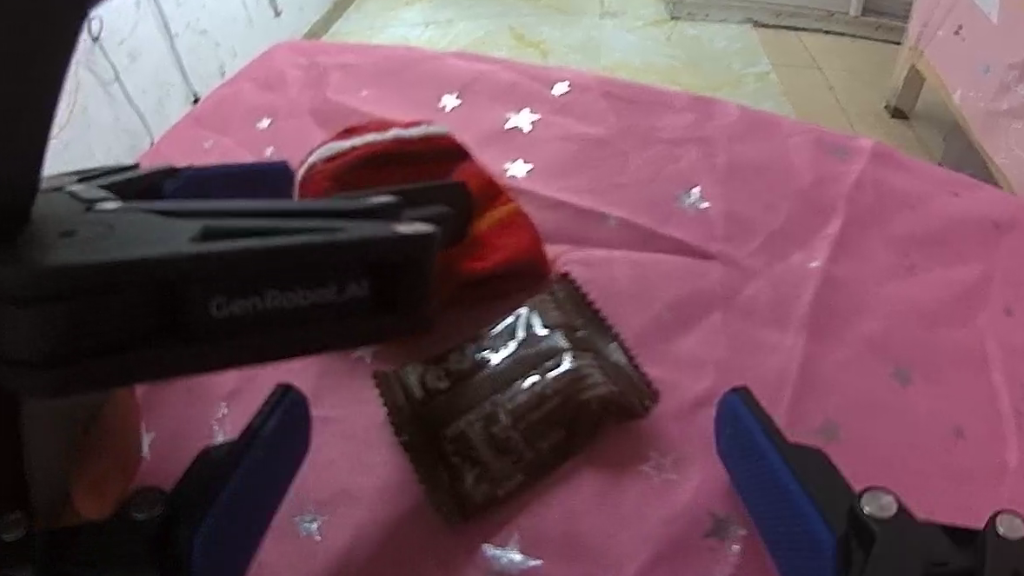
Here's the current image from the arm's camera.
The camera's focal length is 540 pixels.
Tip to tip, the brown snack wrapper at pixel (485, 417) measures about 6.1cm.
